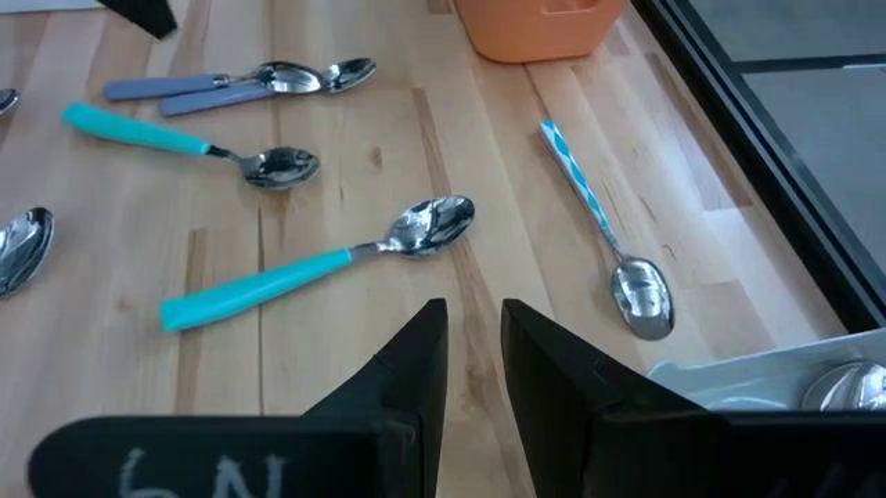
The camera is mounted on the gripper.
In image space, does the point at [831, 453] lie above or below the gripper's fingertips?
below

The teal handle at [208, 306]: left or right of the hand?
left

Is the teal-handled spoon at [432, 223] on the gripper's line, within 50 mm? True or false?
true

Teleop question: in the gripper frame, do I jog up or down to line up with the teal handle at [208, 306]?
down

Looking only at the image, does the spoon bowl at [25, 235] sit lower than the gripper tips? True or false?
false

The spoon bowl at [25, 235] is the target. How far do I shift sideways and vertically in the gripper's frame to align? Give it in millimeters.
256 to the left; 32 down

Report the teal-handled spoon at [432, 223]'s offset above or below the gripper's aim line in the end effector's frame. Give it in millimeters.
32 down

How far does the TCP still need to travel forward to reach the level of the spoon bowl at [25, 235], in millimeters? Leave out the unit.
153

